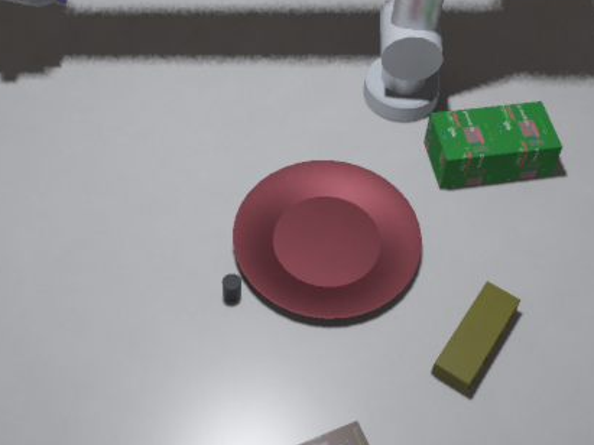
- Distance of the surface at (x=359, y=169) relative to the box near (x=492, y=145) (millimetres)? A rough figure will do. Reply in plain English.
- Just about 181 mm.
- Quick one: depth of the box near (x=492, y=145) (millimetres)? A rough figure will do. Reply in plain English.
- The box near (x=492, y=145) sits about 1221 mm away.
- Of the plate near (x=327, y=239) and the surface at (x=310, y=64), which sits deeper in the scene? Reply in plain English.
- The surface at (x=310, y=64) lies farther out.
- How far is the plate near (x=327, y=239) from the block near (x=476, y=337) (millimetres)? A rough figure will do. Reply in plain English.
- Straight line: 229 mm.
- Please tell me the depth of the surface at (x=500, y=335) as seen from the camera. (Unit: millimetres) A rough figure will do. Reply in plain English.
- Its depth is about 1128 mm.
- What's the length of the vector from the surface at (x=310, y=64) to the surface at (x=385, y=298) (millimetres)? A rough figure will do. Reply in plain English.
- Best guess: 423 mm.
- Report the point-to-point distance between the surface at (x=487, y=150) and the surface at (x=554, y=373). (Unit: millimetres) A rough figure will do. Reply in plain English.
- Best guess: 299 mm.
- Taking depth into account, what's the distance between the surface at (x=500, y=335) and the surface at (x=26, y=263) (millimetres)? A rough figure will do. Reply in plain English.
- 592 mm
